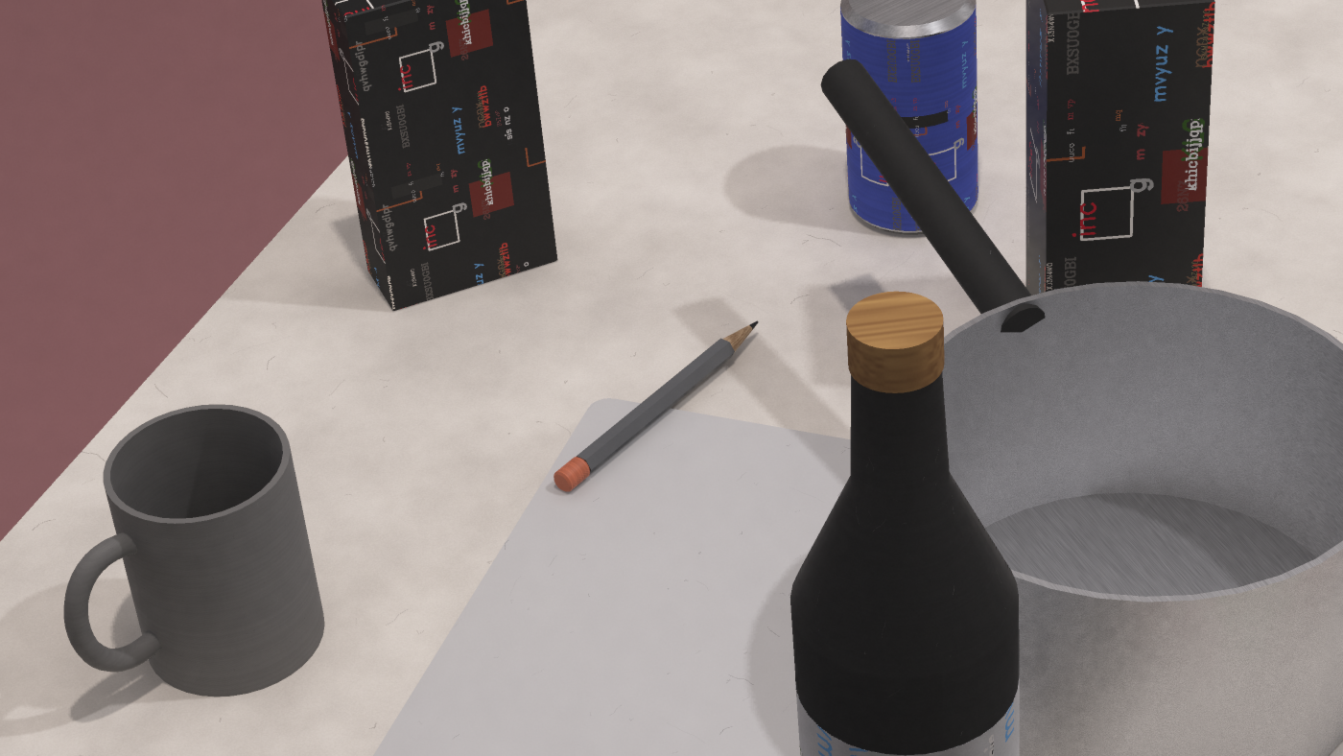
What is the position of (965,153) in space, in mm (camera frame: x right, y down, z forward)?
(147, -112, 1426)

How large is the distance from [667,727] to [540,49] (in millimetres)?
555

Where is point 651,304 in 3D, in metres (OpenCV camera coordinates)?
(-0.010, -0.036, 1.416)

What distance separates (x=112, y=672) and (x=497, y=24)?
36.6 centimetres

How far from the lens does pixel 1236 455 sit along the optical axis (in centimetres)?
123.4

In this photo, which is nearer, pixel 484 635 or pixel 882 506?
pixel 882 506

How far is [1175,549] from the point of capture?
4.049 feet

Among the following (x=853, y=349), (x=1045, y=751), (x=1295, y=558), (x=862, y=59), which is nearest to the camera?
(x=853, y=349)

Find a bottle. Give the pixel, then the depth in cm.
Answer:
[904, 571], 91.5 cm

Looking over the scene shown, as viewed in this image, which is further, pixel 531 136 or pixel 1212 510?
pixel 531 136

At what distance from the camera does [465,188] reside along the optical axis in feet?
4.604

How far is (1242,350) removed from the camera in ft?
3.940

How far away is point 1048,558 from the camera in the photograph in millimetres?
1235

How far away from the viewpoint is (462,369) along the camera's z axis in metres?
1.385

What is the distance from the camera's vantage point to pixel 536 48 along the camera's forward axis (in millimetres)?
1618

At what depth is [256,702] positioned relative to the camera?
121.0 cm

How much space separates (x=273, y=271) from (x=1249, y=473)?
51.6 centimetres

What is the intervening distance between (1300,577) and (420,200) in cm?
51.8

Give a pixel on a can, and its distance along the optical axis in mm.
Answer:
(921,89), 1389 mm
